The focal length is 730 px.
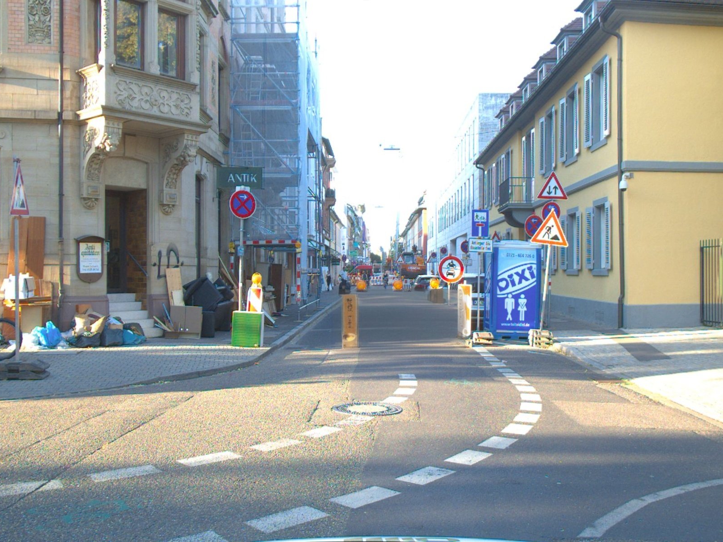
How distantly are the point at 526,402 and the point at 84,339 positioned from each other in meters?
9.24

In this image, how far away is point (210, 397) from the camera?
9.15m

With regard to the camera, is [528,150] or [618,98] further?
[528,150]

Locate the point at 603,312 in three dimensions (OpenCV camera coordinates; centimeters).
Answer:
(693, 112, 2083)

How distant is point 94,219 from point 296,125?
8471mm

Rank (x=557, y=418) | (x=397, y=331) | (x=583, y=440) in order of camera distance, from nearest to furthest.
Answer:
(x=583, y=440), (x=557, y=418), (x=397, y=331)

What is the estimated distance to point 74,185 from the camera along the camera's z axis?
15428mm

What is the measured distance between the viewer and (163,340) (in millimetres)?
16142

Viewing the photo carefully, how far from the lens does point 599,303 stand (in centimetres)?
2126

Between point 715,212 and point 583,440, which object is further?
point 715,212

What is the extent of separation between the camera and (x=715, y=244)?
62.5 feet

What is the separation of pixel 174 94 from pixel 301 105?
716 centimetres

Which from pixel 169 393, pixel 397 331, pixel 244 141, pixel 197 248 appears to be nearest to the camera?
pixel 169 393

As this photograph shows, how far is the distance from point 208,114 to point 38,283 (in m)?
7.03

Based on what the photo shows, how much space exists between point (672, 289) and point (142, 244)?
13372 mm

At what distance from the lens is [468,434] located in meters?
7.07

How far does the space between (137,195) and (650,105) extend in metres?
13.1

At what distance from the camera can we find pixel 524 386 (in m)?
10.2

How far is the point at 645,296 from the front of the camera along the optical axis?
61.7 feet

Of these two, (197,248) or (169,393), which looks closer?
(169,393)

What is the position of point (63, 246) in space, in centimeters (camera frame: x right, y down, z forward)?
(-621, -49, 1522)

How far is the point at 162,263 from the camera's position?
17.0 meters

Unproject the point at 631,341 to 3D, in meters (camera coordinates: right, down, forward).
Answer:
(5.84, 1.45, 15.73)
